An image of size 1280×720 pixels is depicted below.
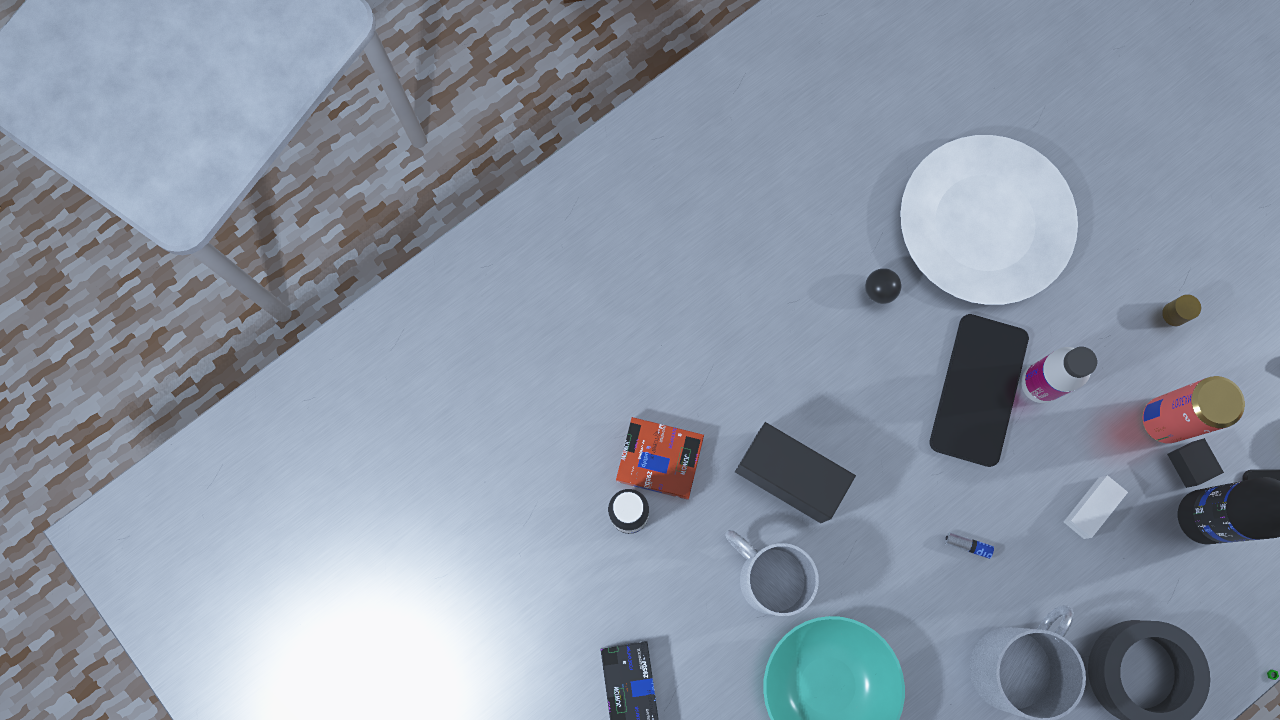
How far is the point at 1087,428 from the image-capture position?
1372 mm

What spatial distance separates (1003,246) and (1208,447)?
30.8 cm

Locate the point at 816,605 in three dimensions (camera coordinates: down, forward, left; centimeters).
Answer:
(26.5, 133.6, -19.0)

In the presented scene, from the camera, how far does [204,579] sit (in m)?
1.343

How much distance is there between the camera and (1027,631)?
1230 mm

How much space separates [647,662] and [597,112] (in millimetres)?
1158

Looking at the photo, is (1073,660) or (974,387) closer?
(1073,660)

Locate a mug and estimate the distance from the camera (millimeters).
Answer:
[776, 577], 1338 millimeters

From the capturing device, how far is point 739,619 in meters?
1.334

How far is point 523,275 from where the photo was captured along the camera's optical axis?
1.406 m

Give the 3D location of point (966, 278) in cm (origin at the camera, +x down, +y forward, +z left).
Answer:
(-9.2, 139.4, -36.7)

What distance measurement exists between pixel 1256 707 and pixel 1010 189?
1091mm

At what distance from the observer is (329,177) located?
215.0 cm

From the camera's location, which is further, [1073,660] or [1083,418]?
[1083,418]

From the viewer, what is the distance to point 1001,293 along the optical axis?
4.543ft

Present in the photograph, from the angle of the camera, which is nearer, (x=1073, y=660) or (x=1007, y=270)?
(x=1073, y=660)

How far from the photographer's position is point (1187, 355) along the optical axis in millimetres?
1387

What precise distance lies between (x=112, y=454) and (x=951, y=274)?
4.655ft
